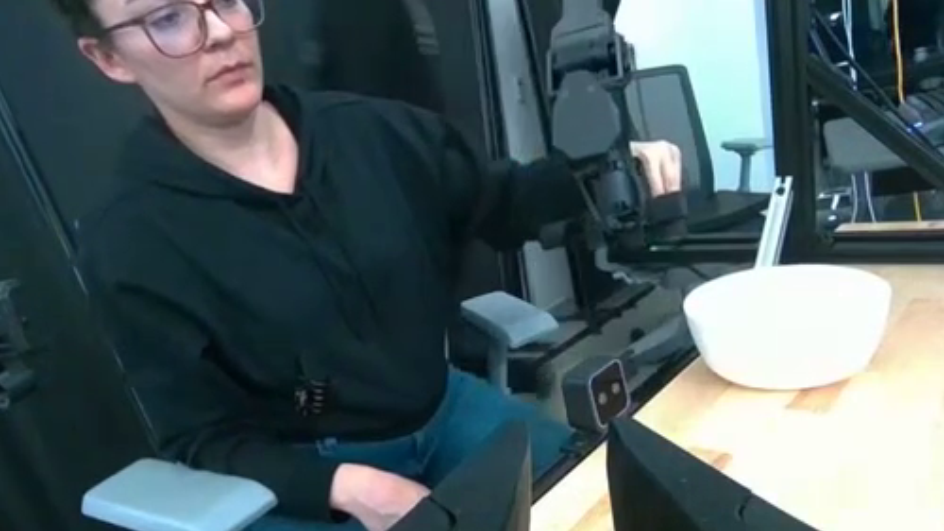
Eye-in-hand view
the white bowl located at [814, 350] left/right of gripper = right
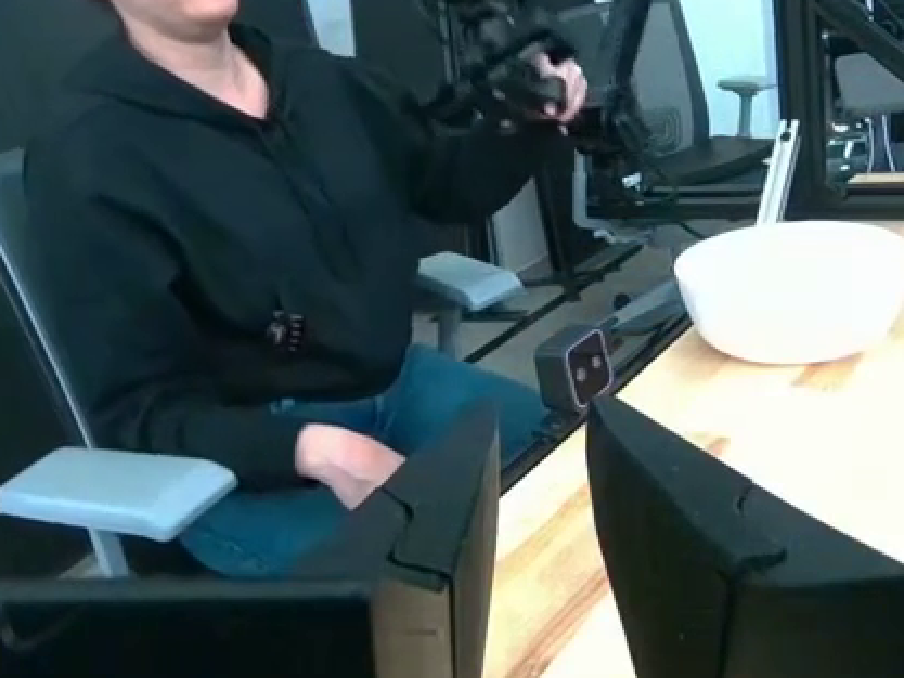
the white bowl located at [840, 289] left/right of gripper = right
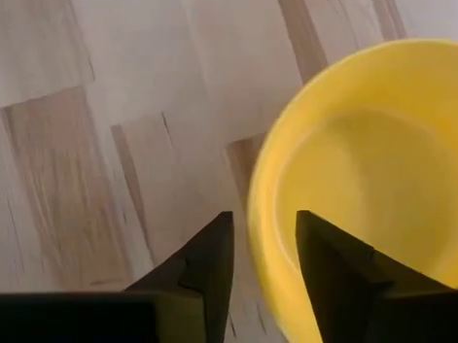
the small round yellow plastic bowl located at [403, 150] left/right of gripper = right
